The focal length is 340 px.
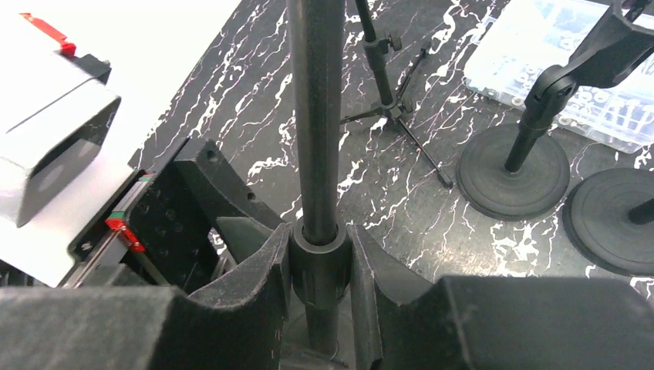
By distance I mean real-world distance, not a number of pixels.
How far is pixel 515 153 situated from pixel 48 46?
1.150 feet

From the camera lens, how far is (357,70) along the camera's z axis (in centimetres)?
50.0

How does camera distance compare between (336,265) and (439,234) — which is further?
(439,234)

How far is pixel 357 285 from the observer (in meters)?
0.10

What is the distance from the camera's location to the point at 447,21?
0.48m

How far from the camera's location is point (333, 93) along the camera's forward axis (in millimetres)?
73

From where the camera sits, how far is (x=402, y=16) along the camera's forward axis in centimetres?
50.5

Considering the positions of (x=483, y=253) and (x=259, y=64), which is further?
(x=259, y=64)

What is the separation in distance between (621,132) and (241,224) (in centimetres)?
38.4

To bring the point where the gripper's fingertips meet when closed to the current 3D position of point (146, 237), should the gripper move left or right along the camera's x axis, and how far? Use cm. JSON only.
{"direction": "left", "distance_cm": 7.6}

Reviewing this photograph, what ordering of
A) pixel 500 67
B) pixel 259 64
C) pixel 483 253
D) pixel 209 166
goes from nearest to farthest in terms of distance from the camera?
pixel 209 166
pixel 483 253
pixel 500 67
pixel 259 64

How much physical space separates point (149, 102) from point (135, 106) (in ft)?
0.08

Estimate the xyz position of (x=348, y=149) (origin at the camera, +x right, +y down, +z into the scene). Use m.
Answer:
(0.029, -0.054, 0.462)

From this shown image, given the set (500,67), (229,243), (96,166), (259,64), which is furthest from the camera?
(259,64)

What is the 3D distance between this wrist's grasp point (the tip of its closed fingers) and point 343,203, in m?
0.29

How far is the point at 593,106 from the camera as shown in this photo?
0.36 metres

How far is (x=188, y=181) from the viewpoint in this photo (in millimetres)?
167

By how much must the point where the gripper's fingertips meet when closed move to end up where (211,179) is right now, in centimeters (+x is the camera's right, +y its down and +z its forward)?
(-5.5, -2.4, 1.5)

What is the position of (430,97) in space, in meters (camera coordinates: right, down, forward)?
(0.139, -0.122, 0.449)

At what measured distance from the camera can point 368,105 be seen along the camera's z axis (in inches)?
18.70

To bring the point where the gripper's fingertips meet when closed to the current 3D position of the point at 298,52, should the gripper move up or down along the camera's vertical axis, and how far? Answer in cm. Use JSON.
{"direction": "up", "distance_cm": 4.6}

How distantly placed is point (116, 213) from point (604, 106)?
17.97 inches

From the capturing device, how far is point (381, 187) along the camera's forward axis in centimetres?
43.0

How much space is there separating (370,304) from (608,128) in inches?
15.52

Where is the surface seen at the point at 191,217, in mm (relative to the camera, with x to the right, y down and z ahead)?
(-70, 15, 172)

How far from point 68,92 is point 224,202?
8.2cm
